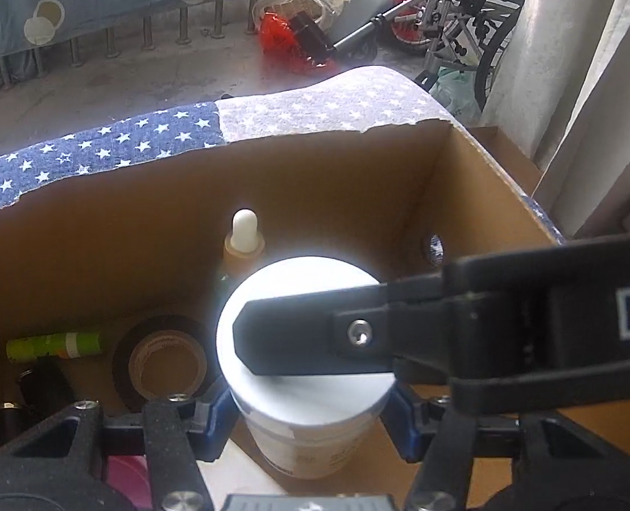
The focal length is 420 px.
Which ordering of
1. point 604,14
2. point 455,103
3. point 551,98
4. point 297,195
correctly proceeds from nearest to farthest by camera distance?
point 297,195
point 604,14
point 551,98
point 455,103

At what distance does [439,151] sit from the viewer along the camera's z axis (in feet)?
0.832

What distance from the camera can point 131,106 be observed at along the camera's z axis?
47.11 inches

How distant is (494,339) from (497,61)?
1392mm

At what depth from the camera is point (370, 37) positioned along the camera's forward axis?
3.324 ft

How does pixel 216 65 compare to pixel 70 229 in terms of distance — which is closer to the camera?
pixel 70 229

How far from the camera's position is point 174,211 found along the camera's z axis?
206mm

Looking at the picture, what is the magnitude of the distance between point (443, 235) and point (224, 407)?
0.668 feet

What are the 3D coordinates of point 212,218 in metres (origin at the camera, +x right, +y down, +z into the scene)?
(-0.054, -0.020, 0.221)

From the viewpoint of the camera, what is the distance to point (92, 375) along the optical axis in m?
0.219

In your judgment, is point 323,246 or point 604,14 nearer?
point 323,246

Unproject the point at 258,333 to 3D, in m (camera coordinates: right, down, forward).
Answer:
(-0.013, 0.018, 0.096)

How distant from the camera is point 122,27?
4.519 feet

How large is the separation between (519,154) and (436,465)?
4.076ft

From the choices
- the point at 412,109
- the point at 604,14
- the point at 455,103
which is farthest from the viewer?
the point at 455,103

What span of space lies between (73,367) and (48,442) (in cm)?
17.0

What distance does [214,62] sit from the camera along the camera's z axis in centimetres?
140.4

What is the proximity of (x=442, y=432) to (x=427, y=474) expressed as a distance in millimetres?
18

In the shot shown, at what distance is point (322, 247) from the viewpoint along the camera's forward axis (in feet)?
0.912

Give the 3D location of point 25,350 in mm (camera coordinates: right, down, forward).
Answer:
(-176, 56, 208)

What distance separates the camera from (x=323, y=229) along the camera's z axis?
266 millimetres

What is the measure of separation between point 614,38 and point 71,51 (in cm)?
175.6

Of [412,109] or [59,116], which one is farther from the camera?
[59,116]
